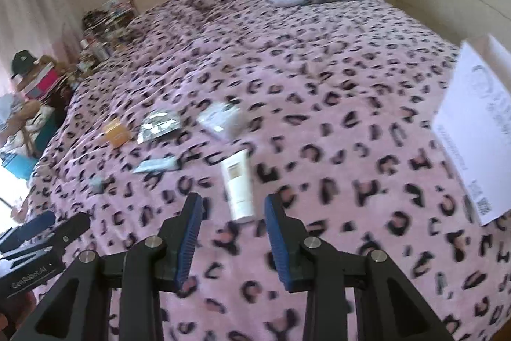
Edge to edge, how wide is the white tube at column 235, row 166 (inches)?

1.4

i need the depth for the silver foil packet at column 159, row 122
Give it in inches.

18.0

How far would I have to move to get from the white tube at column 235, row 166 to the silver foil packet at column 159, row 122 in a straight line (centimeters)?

21.2

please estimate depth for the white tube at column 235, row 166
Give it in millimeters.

336

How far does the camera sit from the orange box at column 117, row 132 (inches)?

19.0

